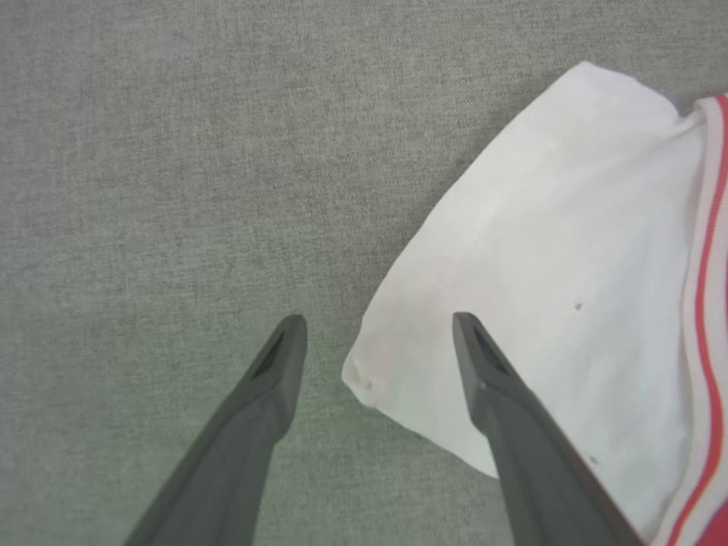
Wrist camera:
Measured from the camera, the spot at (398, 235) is 12.3 cm away.
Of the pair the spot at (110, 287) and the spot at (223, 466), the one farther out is the spot at (110, 287).
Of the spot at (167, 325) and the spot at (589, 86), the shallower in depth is the spot at (589, 86).
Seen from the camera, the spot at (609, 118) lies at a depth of 10.4 cm.
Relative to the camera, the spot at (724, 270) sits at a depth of 10.6 cm.
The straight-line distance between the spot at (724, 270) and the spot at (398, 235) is 10.4 cm.
